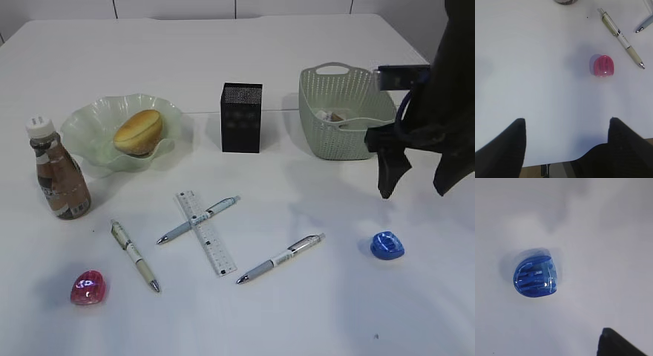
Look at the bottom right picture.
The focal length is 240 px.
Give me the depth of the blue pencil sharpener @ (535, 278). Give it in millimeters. 222 millimeters
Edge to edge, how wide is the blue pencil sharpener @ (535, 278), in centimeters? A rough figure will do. 4 centimeters
